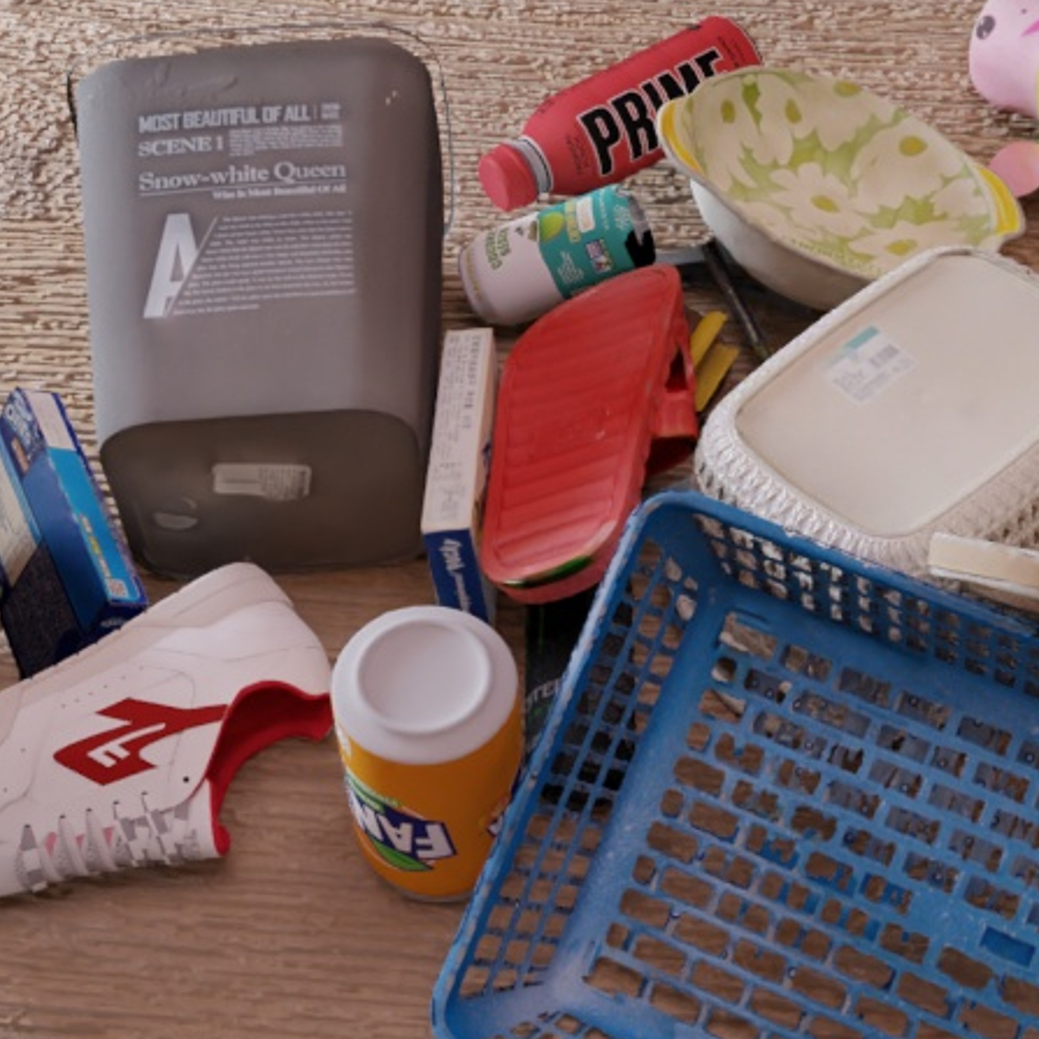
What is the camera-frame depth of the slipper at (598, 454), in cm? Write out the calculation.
Edges: (615, 277), (574, 595)
Physical size across the view: about 16.0 cm
Size in the image = sqrt((615 - 574)^2 + (595 - 277)^2) = 321 px
Focal length: about 2130 px
Distance = focal length * physical size / size in the image = 2130 * 16.0 / 321 = 106.2 cm
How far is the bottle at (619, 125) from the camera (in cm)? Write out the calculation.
Edges: (483, 191), (758, 51)
Physical size across the view: about 17.7 cm
Size in the image = sqrt((758 - 483)^2 + (191 - 51)^2) = 309 px
Distance = focal length * physical size / size in the image = 2130 * 17.7 / 309 = 122.0 cm
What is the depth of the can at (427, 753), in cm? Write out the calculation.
Edges: (416, 605), (449, 899)
Physical size across the view: about 13.1 cm
Size in the image = sqrt((449 - 416)^2 + (899 - 605)^2) = 296 px
Distance = focal length * physical size / size in the image = 2130 * 13.1 / 296 = 94.3 cm
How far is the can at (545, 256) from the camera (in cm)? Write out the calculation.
Edges: (464, 292), (642, 209)
Physical size across the view: about 10.9 cm
Size in the image = sqrt((642 - 464)^2 + (292 - 209)^2) = 196 px
Distance = focal length * physical size / size in the image = 2130 * 10.9 / 196 = 118.5 cm
